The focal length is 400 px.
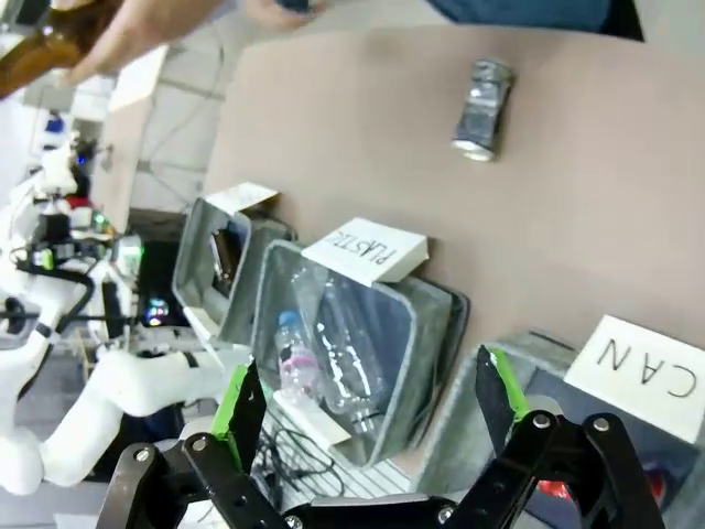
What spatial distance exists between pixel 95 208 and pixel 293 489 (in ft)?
6.845

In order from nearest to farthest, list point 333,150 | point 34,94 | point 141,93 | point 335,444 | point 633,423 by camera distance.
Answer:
point 633,423 → point 335,444 → point 333,150 → point 141,93 → point 34,94

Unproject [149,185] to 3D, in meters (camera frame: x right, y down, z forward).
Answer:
(-1.189, -0.502, 2.109)

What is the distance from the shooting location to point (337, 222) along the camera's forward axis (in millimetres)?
615

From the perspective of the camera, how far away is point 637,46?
0.305m

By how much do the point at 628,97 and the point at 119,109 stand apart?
240.3 cm

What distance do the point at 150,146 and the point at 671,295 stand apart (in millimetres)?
2448

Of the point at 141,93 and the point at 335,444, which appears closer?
the point at 335,444

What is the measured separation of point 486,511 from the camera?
0.077 metres

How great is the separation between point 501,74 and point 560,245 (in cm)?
19.8

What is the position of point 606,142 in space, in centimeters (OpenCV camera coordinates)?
(26.3, -13.3, 34.3)

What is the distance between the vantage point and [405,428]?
1.464 feet

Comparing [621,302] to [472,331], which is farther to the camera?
[472,331]

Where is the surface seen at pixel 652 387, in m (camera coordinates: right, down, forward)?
(0.236, 0.091, 0.245)

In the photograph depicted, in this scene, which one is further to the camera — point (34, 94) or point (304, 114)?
point (34, 94)

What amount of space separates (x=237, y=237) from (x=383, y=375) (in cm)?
45.2

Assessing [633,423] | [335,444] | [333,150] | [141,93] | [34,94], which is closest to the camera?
[633,423]

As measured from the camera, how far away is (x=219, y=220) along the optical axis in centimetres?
83.2

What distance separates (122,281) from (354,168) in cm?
158.6

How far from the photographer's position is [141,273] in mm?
1728

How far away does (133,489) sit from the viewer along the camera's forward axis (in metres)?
0.085

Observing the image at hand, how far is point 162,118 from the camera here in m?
2.085

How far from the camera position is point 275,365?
2.067 ft
